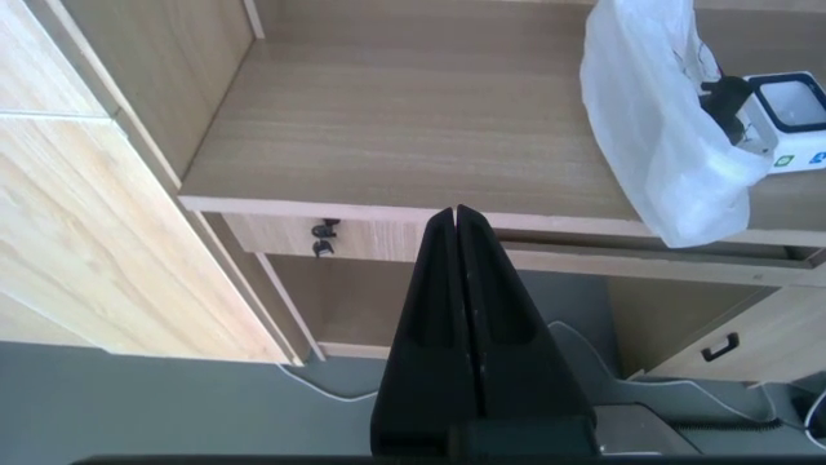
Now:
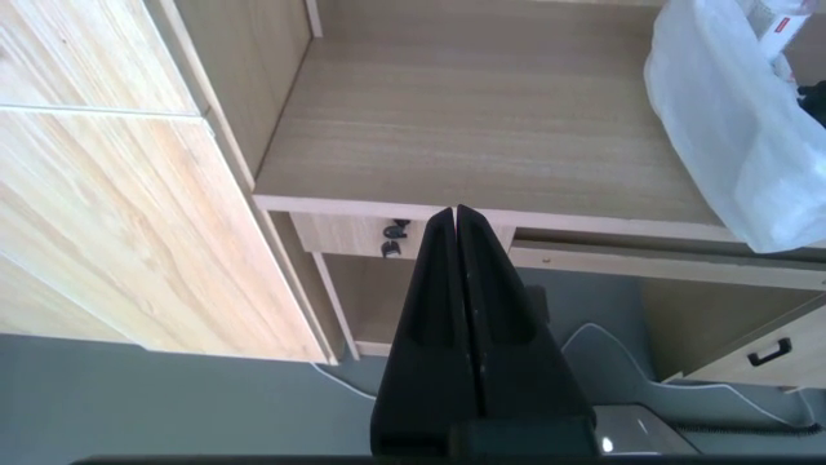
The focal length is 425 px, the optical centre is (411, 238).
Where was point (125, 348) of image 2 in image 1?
[88, 351]
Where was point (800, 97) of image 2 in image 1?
[704, 93]
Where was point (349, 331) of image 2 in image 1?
[308, 332]
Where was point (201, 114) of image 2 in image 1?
[110, 115]
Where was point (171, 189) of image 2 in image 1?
[96, 190]
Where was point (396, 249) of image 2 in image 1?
[329, 249]
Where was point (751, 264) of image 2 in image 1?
[682, 259]
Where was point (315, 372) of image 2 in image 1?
[281, 374]
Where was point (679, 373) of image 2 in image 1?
[641, 370]
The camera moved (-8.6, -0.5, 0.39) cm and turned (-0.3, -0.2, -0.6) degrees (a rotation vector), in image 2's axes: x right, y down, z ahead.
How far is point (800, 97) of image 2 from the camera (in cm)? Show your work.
In image 1: (704, 93)
Lens distortion: small
With the camera's turn undone = (704, 93) rotated by (0.3, 0.2, 0.6) degrees = (708, 93)
Disparity in x = 708 − 800 = -92 px
Pixels from centre = 708 − 411 = 297 px
Depth = (focal length × move right − pixels from centre × move ahead) / disparity = (425 × (-8.6) − 297 × 0.39) / (-92) = (-3655 − 115.83) / (-92) = -3770.83 / (-92) = 41.0 cm
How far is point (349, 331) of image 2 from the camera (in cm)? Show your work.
In image 1: (308, 332)
Lens distortion: small
With the camera's turn undone = (308, 332) rotated by (0.3, 0.2, 0.6) degrees = (309, 329)
Disparity in x = 309 − 349 = -40 px
Pixels from centre = 309 − 411 = -102 px
Depth = (focal length × move right − pixels from centre × move ahead) / disparity = (425 × (-8.6) − (-102) × 0.39) / (-40) = (-3655 − (-39.78)) / (-40) = -3615.22 / (-40) = 90.4 cm
